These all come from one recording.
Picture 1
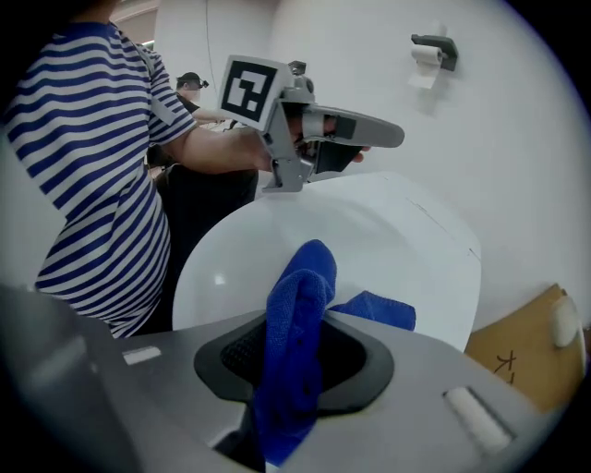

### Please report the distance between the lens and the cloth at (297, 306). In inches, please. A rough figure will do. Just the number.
3

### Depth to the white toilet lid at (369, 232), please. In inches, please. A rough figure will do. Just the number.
8

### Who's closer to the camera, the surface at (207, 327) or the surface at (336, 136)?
surface at (207, 327)

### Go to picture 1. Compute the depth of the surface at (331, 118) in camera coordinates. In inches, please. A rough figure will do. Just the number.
4

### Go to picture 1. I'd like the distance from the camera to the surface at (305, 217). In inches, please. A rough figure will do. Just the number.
8

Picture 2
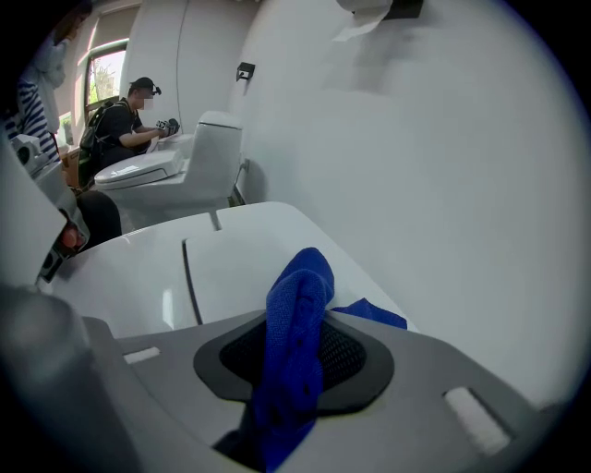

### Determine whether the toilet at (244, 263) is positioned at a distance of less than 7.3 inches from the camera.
Yes

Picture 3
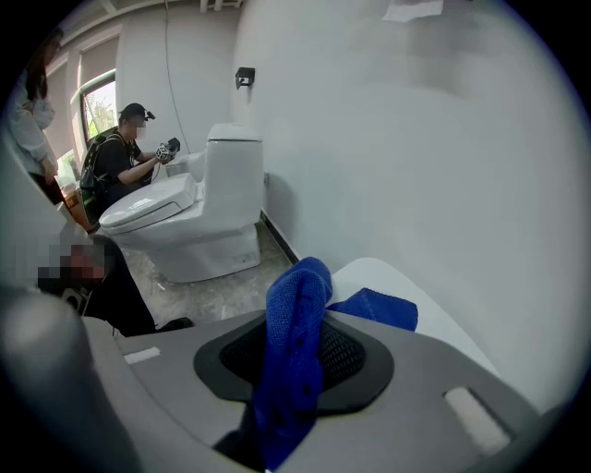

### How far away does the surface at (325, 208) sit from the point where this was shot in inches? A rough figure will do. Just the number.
18

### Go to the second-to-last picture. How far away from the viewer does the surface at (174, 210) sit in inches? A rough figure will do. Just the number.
21

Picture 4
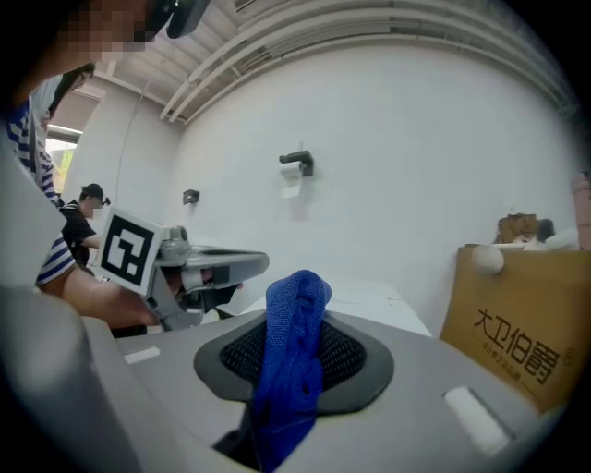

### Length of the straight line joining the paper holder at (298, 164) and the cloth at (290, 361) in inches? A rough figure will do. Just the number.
29

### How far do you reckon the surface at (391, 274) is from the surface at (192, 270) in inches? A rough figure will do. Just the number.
28

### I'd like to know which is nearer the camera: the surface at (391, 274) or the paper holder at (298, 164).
surface at (391, 274)

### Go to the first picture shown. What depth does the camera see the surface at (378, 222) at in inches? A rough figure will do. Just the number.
9

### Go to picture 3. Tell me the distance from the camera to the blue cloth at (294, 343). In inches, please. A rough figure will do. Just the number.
3

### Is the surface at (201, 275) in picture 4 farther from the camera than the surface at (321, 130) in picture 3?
No

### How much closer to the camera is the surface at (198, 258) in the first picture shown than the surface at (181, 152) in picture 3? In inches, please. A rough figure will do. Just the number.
50

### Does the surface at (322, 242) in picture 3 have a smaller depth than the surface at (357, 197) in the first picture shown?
No

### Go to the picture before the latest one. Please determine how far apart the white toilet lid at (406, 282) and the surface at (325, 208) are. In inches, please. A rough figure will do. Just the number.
14

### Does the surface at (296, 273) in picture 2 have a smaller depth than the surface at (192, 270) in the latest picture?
Yes

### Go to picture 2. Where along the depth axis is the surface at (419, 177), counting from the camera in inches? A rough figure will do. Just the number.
7

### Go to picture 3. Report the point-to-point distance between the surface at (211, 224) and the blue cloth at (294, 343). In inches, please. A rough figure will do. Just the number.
19

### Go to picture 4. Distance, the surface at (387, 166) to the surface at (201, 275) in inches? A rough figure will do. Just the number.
32

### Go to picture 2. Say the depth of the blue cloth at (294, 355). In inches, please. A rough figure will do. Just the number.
3

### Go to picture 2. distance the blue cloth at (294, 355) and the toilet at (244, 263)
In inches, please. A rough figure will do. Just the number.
4

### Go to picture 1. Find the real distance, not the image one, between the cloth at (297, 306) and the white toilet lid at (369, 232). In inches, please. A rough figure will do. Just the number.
7

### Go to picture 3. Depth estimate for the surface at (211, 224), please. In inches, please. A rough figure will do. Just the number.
17

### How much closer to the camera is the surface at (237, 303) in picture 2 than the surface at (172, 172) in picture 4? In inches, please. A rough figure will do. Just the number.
57

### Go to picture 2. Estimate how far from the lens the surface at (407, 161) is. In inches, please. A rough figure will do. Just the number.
7

